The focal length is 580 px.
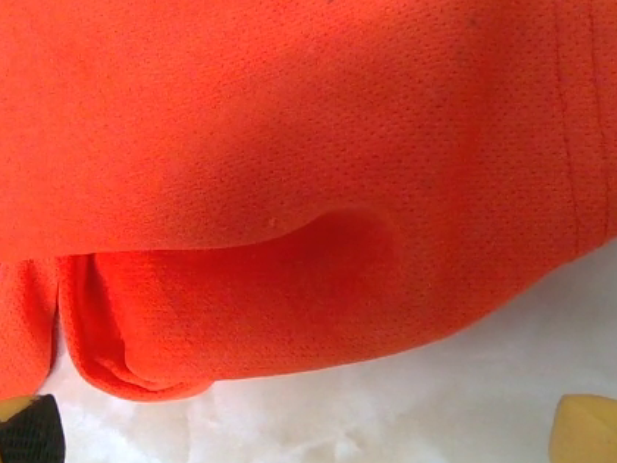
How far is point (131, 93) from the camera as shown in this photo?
0.11 metres

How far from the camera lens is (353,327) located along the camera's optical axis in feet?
0.37

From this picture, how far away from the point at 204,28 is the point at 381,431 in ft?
0.31

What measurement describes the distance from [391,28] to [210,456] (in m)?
0.12

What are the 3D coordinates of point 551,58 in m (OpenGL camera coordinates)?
(0.042, 0.030, -0.099)

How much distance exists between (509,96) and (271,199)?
0.05 metres

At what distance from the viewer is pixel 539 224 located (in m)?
0.10

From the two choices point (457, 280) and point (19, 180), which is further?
point (19, 180)

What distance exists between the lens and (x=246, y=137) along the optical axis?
0.339ft

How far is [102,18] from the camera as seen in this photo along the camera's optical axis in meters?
0.12

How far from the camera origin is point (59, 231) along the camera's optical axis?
0.419ft

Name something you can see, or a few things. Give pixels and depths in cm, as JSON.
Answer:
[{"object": "orange sleeve", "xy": [275, 68], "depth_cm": 10.3}]

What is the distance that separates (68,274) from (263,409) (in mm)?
65

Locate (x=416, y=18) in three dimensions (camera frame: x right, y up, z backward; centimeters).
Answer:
(1.8, 3.5, -9.4)

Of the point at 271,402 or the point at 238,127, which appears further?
the point at 271,402

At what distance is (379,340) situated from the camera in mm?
112

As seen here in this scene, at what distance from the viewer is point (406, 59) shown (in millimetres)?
96

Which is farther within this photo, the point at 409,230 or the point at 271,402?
the point at 271,402
